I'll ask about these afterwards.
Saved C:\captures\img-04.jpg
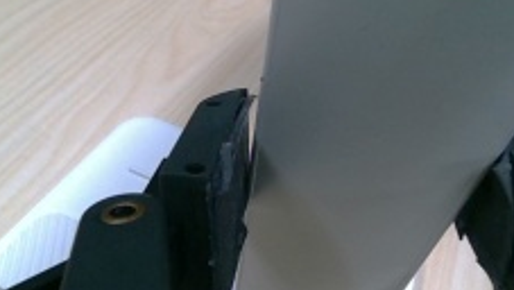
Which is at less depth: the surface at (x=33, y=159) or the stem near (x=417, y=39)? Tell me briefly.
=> The stem near (x=417, y=39) is the nearer one.
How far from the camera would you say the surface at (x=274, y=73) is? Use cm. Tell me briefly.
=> Depth: 7.8 cm.
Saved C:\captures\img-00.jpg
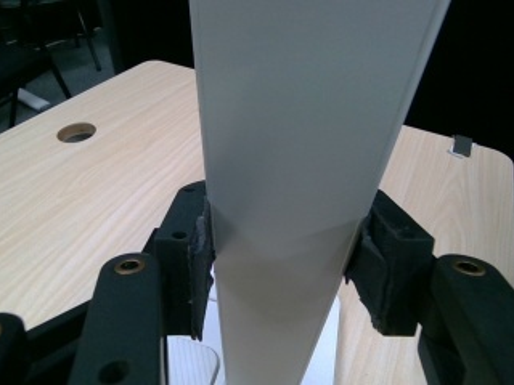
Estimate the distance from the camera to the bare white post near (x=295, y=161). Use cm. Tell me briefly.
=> Close to 7.7 cm.
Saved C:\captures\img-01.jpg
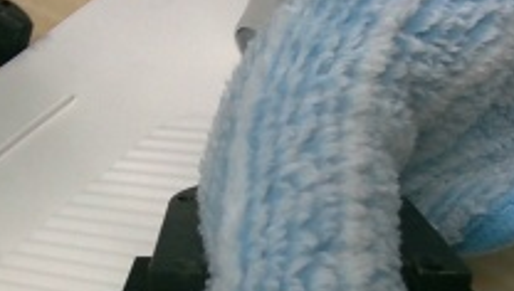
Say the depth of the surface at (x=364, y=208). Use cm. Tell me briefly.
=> 6.9 cm from the camera.
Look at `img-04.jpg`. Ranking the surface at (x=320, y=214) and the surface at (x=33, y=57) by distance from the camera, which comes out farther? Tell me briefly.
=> Farther: the surface at (x=33, y=57)
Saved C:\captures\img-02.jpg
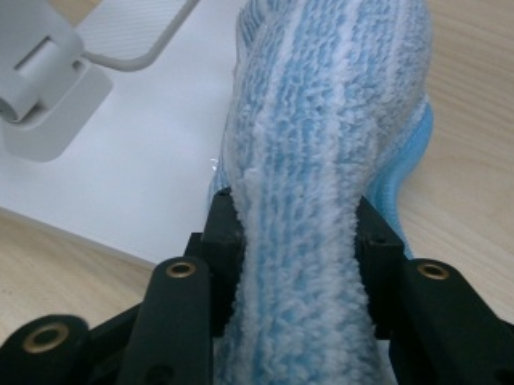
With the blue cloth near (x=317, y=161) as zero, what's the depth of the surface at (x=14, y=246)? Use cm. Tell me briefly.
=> It's 5.1 cm farther away.
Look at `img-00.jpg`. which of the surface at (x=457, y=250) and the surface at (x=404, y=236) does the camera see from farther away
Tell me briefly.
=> I think the surface at (x=457, y=250).
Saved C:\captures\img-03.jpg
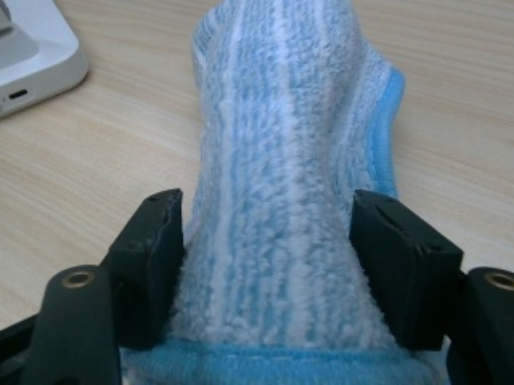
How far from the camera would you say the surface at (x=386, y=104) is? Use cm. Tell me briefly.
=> 12.1 cm.
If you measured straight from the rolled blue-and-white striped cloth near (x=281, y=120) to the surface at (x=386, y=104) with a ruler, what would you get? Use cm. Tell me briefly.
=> Close to 5.1 cm.
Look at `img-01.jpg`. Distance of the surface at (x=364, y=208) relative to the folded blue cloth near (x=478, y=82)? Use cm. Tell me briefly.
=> I'd say 2.7 cm.
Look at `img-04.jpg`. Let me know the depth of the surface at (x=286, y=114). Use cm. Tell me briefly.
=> Somewhere near 8.2 cm.
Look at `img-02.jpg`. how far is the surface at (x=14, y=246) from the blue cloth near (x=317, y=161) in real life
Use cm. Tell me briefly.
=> 11.8 cm or so.
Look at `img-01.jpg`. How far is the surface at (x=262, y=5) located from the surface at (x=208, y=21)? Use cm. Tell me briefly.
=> They're about 8.4 cm apart.
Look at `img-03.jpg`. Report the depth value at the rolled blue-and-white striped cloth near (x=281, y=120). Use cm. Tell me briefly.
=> Its depth is about 8.9 cm.
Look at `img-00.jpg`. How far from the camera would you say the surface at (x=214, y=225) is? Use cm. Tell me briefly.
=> That's 9.3 cm.
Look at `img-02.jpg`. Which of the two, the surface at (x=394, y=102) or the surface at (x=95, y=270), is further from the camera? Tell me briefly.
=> the surface at (x=95, y=270)
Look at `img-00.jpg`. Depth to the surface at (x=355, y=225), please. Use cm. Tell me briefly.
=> About 8.7 cm from the camera.
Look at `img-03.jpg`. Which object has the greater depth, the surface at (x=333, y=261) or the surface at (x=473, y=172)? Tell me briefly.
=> The farther one is the surface at (x=473, y=172).
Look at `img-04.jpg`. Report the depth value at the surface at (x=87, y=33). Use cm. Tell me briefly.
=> 34.9 cm from the camera.
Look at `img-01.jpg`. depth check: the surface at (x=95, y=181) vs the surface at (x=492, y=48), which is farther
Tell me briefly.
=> My answer is the surface at (x=95, y=181).
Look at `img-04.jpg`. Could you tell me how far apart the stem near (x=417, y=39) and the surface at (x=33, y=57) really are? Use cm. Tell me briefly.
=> My estimate is 31.0 cm.
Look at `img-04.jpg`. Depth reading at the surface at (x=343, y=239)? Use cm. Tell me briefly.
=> It's roughly 9.9 cm from the lens.
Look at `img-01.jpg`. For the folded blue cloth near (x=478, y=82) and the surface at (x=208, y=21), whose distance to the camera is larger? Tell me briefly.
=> The farther one is the surface at (x=208, y=21).
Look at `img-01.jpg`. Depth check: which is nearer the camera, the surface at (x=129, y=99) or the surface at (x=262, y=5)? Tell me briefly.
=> The surface at (x=262, y=5) is the nearer one.
